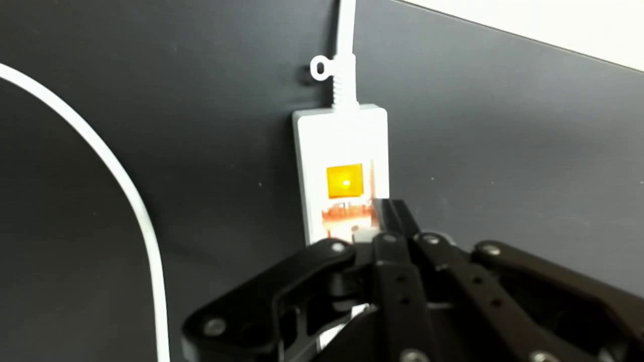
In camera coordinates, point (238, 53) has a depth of 217 mm.
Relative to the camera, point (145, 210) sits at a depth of 234 mm.
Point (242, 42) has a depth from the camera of 215 mm.
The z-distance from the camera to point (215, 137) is 228 mm.
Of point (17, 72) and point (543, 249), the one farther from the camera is point (543, 249).
